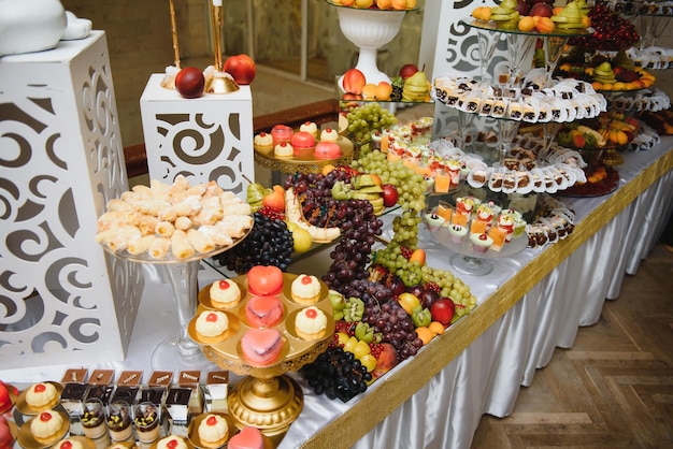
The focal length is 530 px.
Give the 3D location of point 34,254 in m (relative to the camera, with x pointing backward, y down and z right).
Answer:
(-1.05, 0.06, -0.60)

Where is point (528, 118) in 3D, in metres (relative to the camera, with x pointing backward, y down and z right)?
(-1.58, -0.32, 0.58)

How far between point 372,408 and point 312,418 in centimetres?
18

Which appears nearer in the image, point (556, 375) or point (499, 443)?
point (499, 443)

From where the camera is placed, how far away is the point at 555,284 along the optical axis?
2.06 meters

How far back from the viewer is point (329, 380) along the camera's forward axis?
1.12 meters

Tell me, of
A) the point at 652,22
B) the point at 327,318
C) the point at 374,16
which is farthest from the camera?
the point at 652,22

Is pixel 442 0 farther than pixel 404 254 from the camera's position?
Yes

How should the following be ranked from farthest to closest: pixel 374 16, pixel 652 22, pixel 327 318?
pixel 652 22
pixel 374 16
pixel 327 318

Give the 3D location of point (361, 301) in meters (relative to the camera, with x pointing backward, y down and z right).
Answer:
(-1.26, 0.18, 0.06)

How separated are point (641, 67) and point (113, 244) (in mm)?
2737

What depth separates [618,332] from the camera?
8.81 feet

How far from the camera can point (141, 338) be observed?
1276 mm

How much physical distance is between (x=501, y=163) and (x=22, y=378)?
1.52 meters

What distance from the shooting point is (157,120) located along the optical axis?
1260 millimetres

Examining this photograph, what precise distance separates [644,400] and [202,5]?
6392 mm

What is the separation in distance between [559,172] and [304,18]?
468cm

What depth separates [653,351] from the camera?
2576mm

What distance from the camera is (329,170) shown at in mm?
1471

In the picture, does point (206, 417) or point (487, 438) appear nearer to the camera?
point (206, 417)

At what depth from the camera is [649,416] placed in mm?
2189

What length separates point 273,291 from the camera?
3.41ft

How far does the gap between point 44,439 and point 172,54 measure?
593 centimetres
